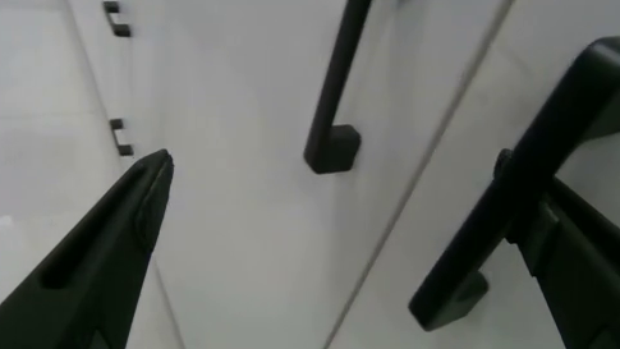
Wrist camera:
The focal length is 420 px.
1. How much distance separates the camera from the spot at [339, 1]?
The camera is 168mm from the spot at [339, 1].
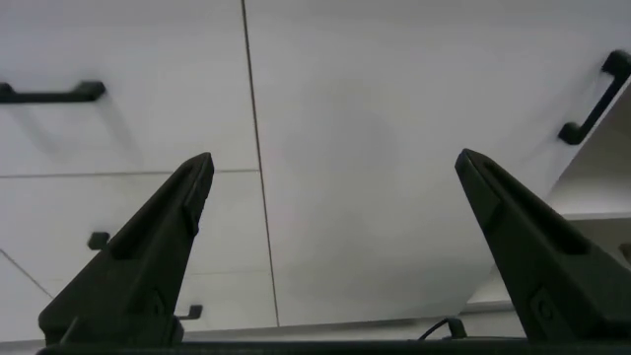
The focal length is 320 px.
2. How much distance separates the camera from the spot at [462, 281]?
The camera is 595mm from the spot at [462, 281].
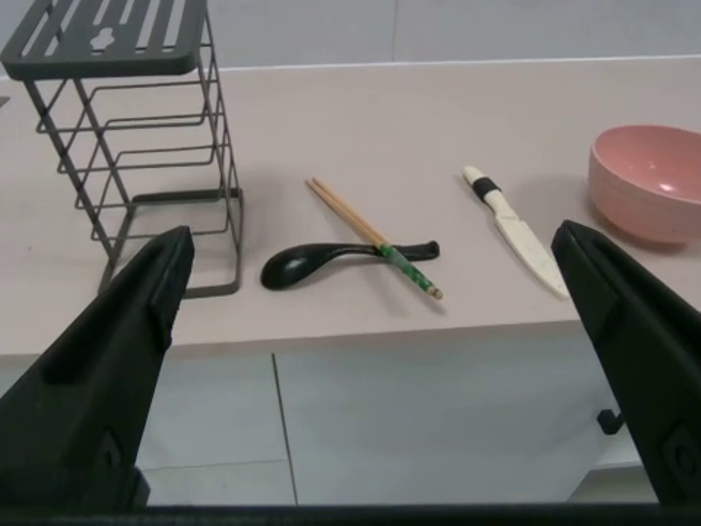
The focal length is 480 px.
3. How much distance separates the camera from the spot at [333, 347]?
The camera is 378mm from the spot at [333, 347].
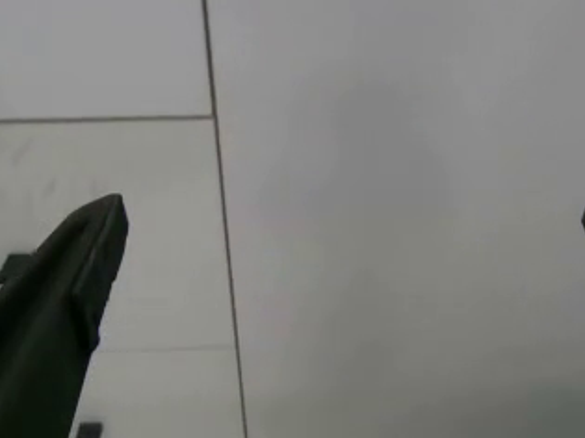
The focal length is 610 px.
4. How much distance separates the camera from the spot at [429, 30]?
The camera is 346mm from the spot at [429, 30].
